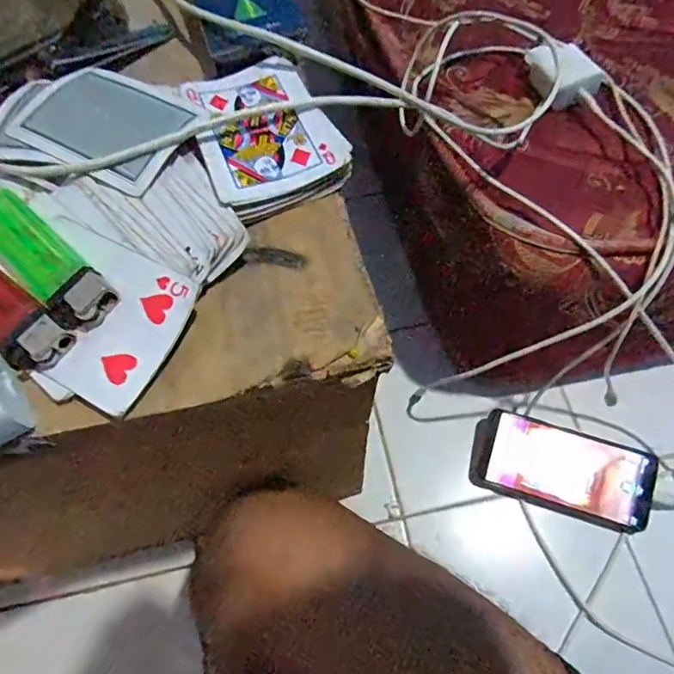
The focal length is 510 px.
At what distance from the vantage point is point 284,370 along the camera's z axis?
0.678ft

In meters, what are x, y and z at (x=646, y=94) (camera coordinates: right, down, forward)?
(0.280, -0.219, 0.460)

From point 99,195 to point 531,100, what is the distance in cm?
39.9

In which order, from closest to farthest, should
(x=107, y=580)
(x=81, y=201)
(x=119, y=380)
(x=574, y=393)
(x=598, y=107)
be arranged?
(x=119, y=380)
(x=81, y=201)
(x=598, y=107)
(x=107, y=580)
(x=574, y=393)

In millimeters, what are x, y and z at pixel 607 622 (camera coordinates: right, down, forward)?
(241, 255, 453)

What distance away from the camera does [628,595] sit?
0.463 metres

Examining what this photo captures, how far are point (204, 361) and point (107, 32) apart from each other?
0.671 feet

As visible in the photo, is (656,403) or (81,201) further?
(656,403)

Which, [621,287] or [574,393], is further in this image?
[574,393]

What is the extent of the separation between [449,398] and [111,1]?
44.4 centimetres

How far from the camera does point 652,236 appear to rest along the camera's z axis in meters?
0.389

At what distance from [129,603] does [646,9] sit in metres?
0.777

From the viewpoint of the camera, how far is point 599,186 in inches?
16.44

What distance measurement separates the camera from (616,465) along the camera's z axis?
1.607 ft

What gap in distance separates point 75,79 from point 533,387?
0.482 meters

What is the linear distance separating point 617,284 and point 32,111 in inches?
15.36

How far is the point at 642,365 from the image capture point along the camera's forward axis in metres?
0.559

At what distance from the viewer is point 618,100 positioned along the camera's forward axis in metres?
0.444

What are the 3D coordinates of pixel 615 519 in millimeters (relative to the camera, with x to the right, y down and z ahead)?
(263, 172, 479)

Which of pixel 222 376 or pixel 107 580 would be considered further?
pixel 107 580

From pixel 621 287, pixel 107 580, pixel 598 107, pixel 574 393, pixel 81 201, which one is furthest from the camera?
pixel 574 393

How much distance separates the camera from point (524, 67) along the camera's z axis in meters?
0.471

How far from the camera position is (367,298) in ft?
0.723
